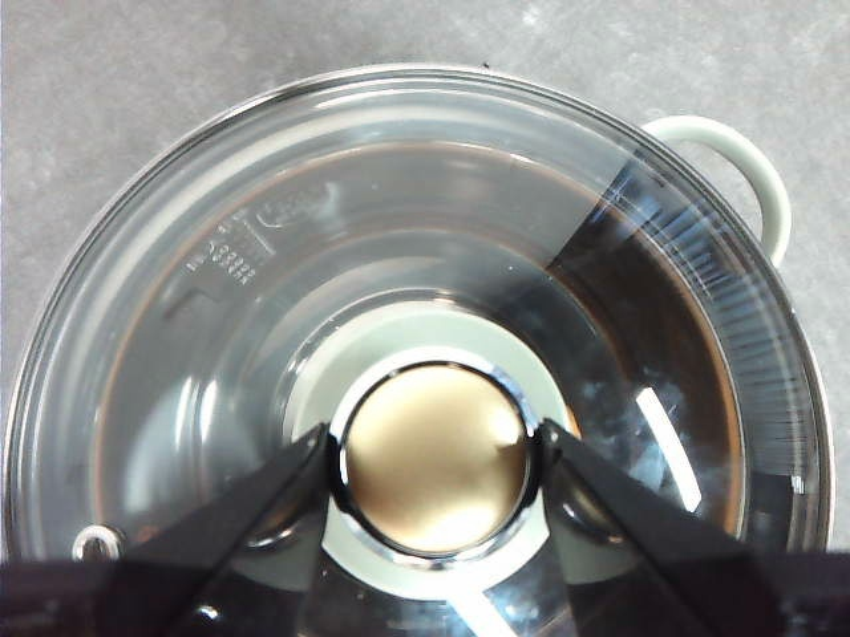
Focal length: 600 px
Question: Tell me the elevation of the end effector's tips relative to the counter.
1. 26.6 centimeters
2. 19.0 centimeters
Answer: 2. 19.0 centimeters

